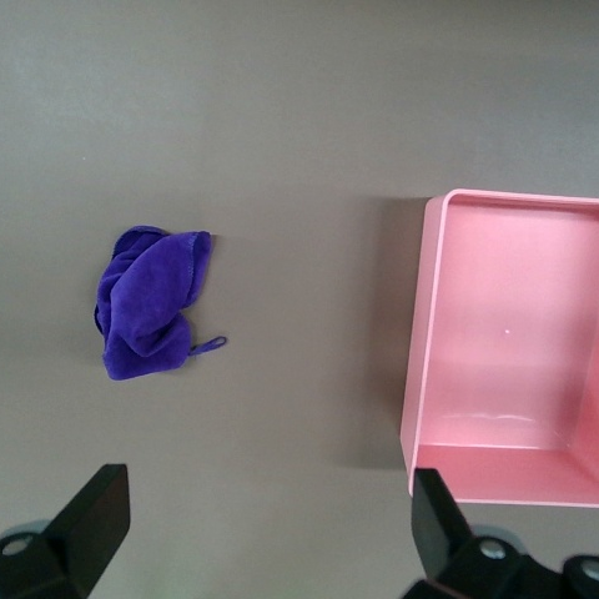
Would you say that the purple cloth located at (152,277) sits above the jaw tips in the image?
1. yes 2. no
1. yes
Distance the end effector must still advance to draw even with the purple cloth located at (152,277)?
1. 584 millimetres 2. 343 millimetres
2. 343 millimetres
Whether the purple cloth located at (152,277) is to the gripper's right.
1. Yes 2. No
2. No
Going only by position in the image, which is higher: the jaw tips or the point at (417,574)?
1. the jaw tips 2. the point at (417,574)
1. the jaw tips
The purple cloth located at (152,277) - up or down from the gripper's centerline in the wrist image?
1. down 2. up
2. up
